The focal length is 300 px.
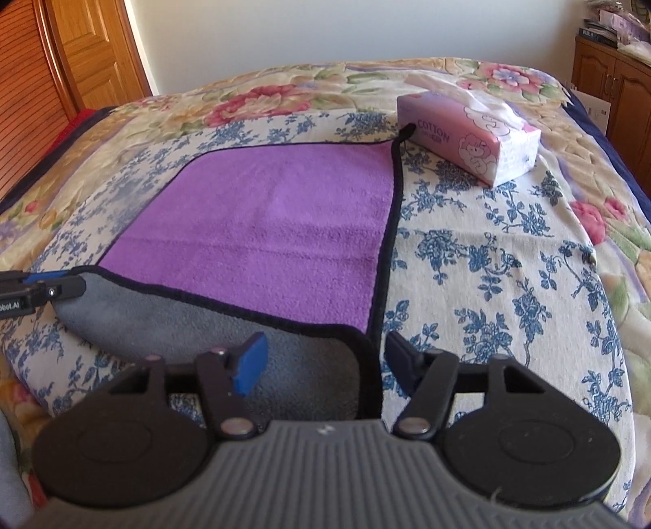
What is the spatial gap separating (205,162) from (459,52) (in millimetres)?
1446

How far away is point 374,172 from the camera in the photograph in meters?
0.293

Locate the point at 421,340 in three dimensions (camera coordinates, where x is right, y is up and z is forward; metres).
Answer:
(0.056, -0.044, 0.170)

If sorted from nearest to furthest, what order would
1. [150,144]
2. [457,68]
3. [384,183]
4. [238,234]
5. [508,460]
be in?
1. [508,460]
2. [238,234]
3. [384,183]
4. [150,144]
5. [457,68]

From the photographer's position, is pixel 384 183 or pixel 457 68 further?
pixel 457 68

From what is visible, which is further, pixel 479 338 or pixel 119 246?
pixel 119 246

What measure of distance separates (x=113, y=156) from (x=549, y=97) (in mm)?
1069

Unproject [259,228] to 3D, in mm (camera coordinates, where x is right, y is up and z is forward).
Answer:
(-56, 31, 246)

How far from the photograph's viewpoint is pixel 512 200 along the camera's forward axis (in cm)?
25.0

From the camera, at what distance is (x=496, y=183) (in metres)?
0.258

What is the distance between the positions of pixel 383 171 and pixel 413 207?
0.199 ft

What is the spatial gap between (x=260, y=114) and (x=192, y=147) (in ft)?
0.556

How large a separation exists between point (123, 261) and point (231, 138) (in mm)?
269

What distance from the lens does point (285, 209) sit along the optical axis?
0.863 feet

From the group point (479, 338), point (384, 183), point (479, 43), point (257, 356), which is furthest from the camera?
point (479, 43)

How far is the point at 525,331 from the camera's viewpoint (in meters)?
0.161

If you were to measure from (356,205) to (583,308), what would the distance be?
0.208m

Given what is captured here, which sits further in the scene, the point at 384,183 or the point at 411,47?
the point at 411,47

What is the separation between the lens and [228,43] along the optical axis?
50.44 inches

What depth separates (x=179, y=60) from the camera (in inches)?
53.87

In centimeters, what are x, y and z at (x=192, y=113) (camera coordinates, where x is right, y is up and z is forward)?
(-34.2, 39.1, 64.4)

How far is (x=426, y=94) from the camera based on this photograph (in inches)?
11.77

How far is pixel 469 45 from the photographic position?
3.489 ft
